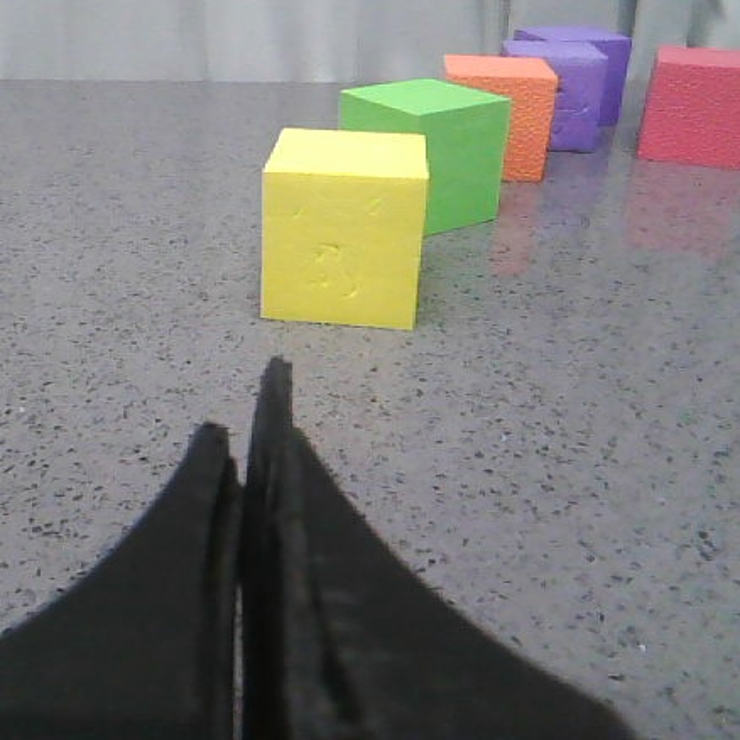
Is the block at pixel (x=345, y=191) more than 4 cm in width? Yep
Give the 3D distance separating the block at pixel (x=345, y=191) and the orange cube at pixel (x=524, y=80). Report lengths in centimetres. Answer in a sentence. Measured point to point, the block at pixel (x=345, y=191) and the orange cube at pixel (x=524, y=80) are 21.2 cm apart.
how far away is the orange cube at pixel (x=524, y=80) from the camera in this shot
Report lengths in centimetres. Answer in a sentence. The orange cube at pixel (x=524, y=80) is at a depth of 45.9 cm.
